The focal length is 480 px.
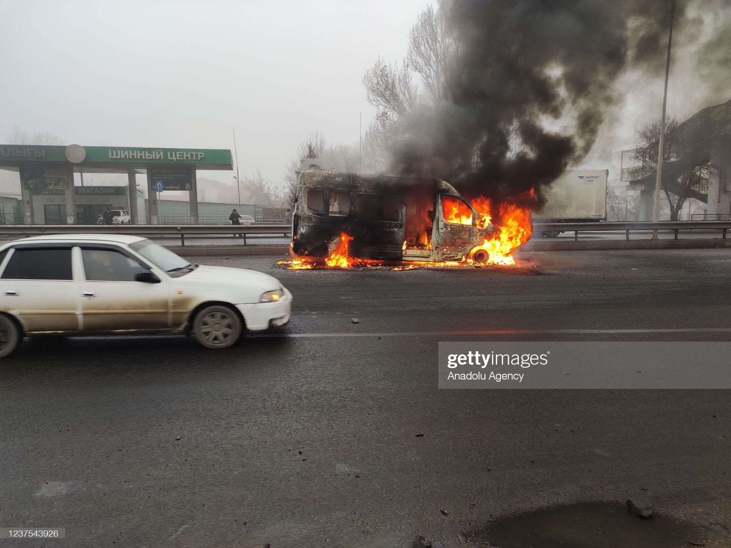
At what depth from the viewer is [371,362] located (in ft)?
16.8

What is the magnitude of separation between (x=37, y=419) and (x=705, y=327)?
764cm

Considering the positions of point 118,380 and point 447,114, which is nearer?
point 118,380

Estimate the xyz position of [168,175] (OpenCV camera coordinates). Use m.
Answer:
(-13.58, -6.77, 33.21)

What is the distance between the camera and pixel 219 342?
553cm

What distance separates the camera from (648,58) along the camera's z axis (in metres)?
15.3

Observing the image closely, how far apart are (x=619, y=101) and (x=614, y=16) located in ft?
7.88

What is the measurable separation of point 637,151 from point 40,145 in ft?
121

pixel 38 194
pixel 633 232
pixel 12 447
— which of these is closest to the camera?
pixel 12 447

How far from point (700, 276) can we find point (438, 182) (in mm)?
6276

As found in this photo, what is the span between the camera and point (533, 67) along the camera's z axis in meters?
14.8

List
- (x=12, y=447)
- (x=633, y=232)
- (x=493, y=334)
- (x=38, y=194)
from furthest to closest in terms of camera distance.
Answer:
(x=38, y=194) > (x=633, y=232) > (x=493, y=334) > (x=12, y=447)

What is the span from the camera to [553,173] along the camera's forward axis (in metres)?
14.8

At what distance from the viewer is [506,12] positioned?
14845mm

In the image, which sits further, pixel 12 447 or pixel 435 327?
pixel 435 327

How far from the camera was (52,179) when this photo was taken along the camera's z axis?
32899mm

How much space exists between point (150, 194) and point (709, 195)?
43997 mm

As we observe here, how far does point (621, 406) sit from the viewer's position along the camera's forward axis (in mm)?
4028

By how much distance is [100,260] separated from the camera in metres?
5.41

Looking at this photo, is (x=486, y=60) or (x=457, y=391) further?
(x=486, y=60)

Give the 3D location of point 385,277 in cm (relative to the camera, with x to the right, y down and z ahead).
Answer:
(45, 7, 1105)

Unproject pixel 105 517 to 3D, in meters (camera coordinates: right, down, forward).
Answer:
(-1.42, 1.32, 2.62)

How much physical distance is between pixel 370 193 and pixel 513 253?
589cm
